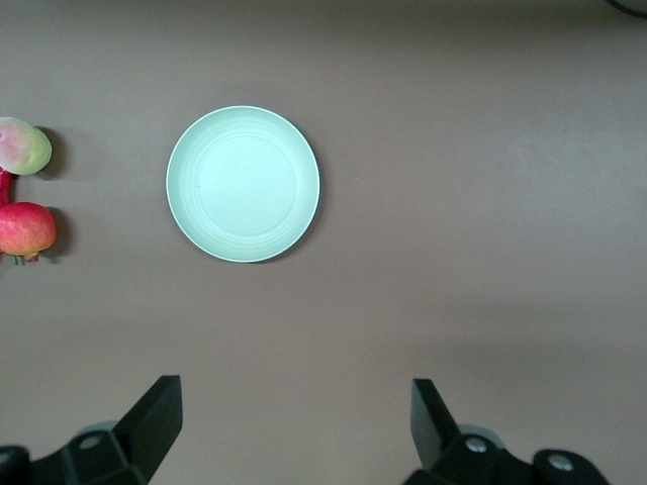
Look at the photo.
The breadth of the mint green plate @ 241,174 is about 9.0 inches.
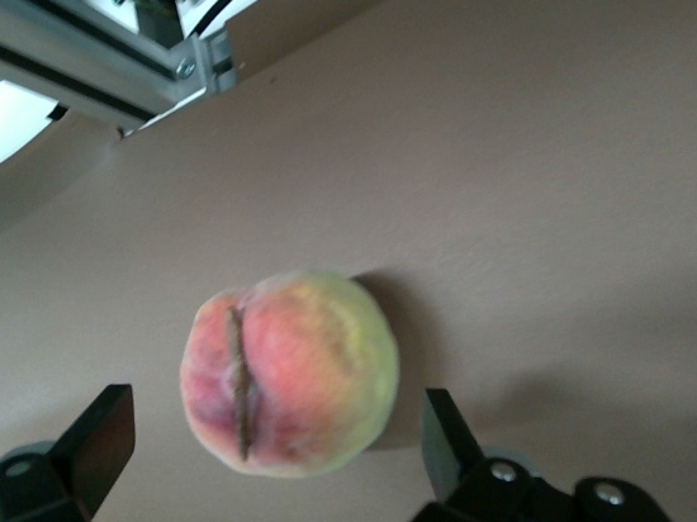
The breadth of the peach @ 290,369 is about 3.2 inches.
